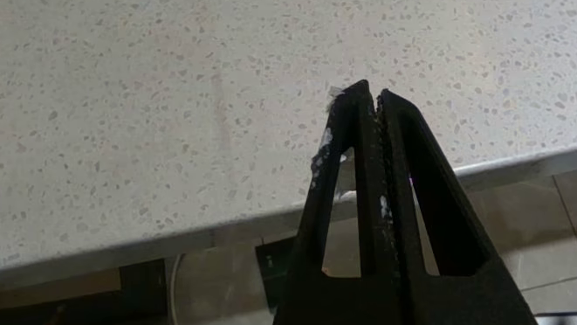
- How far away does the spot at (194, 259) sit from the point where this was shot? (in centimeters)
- Its depth is about 116.6 centimeters.
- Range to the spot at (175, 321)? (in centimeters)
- 112.6 centimeters from the camera.
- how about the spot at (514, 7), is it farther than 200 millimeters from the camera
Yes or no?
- Yes.
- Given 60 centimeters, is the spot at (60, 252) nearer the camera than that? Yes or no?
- Yes.
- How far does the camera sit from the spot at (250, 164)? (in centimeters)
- The depth is 28.8 centimeters.
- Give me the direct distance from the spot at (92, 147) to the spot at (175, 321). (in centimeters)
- Best guess: 89.1 centimeters.
